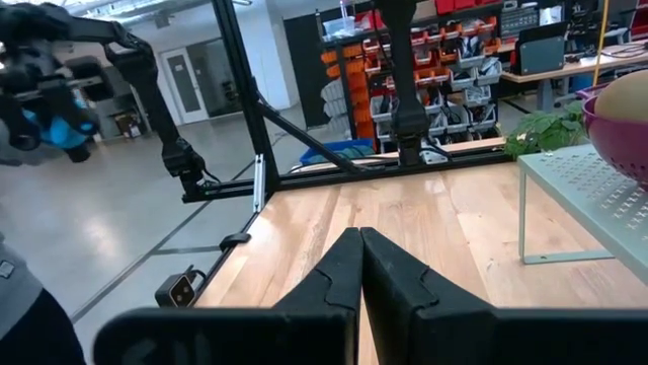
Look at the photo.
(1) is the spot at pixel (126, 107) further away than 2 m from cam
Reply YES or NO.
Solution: YES
